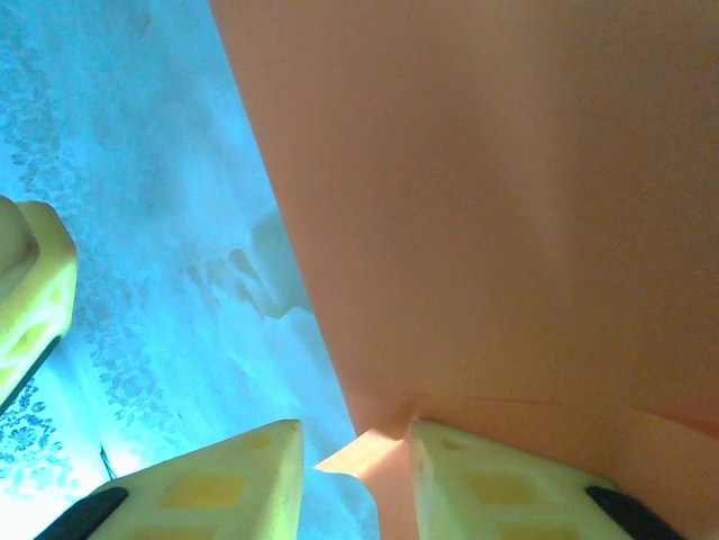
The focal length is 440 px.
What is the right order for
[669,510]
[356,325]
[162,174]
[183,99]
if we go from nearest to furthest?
[669,510] → [356,325] → [183,99] → [162,174]

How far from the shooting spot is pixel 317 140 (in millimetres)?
86

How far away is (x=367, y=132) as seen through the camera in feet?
0.25

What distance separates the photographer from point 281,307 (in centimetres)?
11.8

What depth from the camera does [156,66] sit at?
4.85 inches

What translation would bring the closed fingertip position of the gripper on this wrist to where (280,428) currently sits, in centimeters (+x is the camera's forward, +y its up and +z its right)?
(-0.9, 0.6, -1.6)

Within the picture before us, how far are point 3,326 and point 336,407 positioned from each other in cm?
7.7

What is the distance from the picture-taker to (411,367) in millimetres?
88

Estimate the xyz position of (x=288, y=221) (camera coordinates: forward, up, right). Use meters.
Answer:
(0.102, 0.012, -0.017)

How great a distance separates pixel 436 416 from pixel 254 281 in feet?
0.21

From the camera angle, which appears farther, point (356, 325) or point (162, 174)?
point (162, 174)

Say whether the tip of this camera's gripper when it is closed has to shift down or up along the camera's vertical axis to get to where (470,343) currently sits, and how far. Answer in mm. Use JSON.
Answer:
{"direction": "up", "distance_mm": 24}

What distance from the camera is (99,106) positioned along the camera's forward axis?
165 millimetres

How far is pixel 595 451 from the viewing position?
6.5cm

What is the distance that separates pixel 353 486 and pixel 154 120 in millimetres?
123

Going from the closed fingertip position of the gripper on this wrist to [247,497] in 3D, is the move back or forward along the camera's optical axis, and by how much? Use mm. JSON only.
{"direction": "back", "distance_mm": 31}

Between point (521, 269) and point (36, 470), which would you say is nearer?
point (521, 269)

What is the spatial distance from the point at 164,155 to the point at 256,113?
57 millimetres

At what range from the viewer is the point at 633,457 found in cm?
6.1

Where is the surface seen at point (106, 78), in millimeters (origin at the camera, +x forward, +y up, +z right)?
(152, 68, -88)

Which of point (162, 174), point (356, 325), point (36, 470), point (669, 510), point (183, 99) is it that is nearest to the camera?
point (669, 510)

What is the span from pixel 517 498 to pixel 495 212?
0.138 ft

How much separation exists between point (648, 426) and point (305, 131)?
0.248 ft

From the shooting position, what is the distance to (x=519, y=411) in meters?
0.07

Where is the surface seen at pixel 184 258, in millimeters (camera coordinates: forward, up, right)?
(155, 6, -61)

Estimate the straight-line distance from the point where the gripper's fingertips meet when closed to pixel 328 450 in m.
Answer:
0.04
